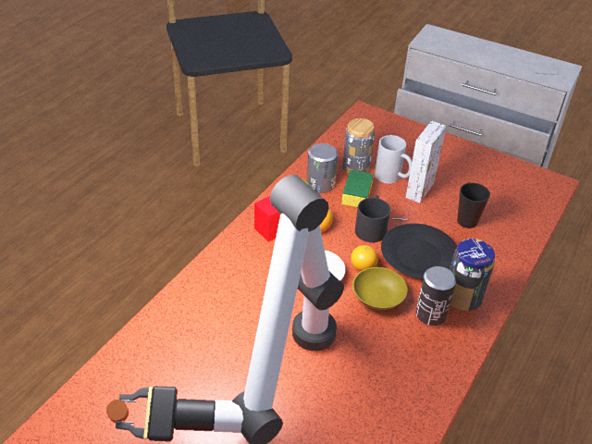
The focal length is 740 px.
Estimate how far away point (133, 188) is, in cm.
298.6
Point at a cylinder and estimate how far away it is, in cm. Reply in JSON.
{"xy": [117, 411], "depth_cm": 127.0}
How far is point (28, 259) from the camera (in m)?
2.673
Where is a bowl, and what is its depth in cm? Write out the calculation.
Location: (379, 288)
Endpoints: (353, 288), (406, 288)
Apparent size = 406 - 353 = 53 px
Physical size ≈ 11.6 cm
Distance from the camera = focal length * physical size / apparent size = 740 * 11.6 / 53 = 162.0 cm
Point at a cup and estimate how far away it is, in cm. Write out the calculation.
Location: (472, 203)
Endpoints: (460, 225), (479, 184)
Apparent size = sqrt((479 - 460)^2 + (225 - 184)^2) = 45 px
Physical size ≈ 11.0 cm
Distance from the camera = focal length * physical size / apparent size = 740 * 11.0 / 45 = 180.9 cm
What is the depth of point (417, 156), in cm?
179.3
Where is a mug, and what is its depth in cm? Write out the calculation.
Location: (372, 226)
Endpoints: (369, 242), (375, 195)
Apparent size = sqrt((375 - 369)^2 + (242 - 195)^2) = 47 px
Physical size ≈ 11.3 cm
Distance from the camera = focal length * physical size / apparent size = 740 * 11.3 / 47 = 177.9 cm
